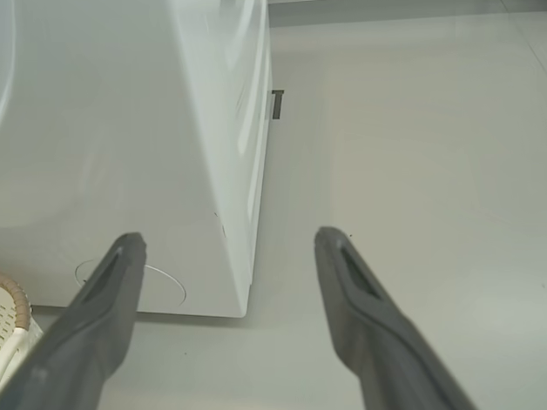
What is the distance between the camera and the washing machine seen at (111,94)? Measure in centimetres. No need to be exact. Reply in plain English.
The camera is separated from the washing machine seen at (111,94) by 23 centimetres.
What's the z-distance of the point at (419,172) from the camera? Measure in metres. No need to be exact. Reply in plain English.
The camera sees the point at (419,172) at a depth of 0.61 metres.
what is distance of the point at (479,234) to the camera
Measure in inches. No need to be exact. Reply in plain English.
In camera coordinates, the point at (479,234) has a depth of 21 inches.
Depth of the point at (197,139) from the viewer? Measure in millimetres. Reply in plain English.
Along the camera's viewing axis, the point at (197,139) is 255 millimetres out.
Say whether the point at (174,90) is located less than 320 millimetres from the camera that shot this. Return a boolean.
True
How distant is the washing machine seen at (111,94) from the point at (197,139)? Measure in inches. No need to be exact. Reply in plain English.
Straight-line distance, the point at (197,139) to the washing machine seen at (111,94): 2 inches.
